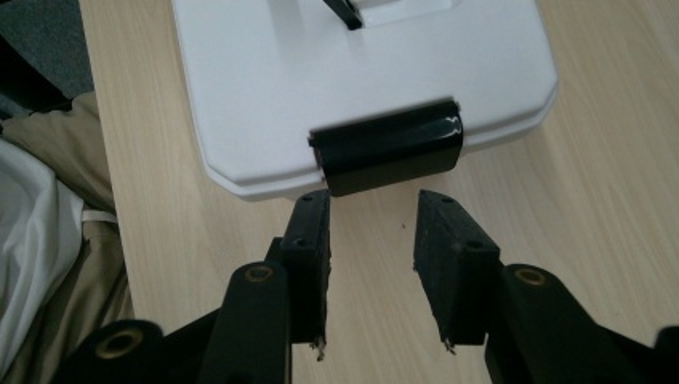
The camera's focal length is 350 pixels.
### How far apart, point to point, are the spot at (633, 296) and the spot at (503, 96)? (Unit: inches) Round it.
10

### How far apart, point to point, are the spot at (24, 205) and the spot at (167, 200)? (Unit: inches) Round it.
7

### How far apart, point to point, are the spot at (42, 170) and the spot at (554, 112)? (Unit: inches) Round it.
21

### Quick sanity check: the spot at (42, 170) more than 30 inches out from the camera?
nope

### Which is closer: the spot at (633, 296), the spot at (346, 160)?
spot at (346, 160)

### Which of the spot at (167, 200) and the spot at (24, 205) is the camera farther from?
spot at (24, 205)

